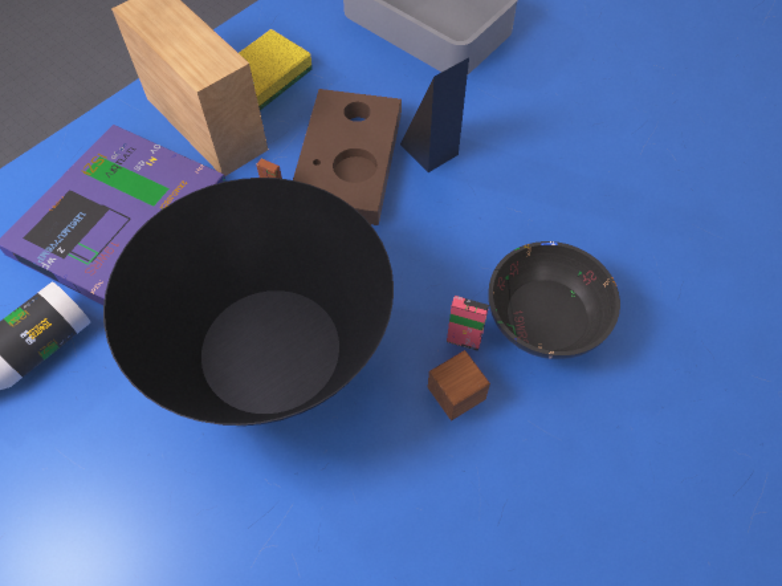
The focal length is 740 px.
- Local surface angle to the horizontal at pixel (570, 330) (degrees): 0
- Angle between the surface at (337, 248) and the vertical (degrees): 25
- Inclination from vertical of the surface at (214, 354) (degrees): 90
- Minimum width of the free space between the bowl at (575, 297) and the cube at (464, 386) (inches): 1.5
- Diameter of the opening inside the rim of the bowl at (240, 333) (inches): 8.7
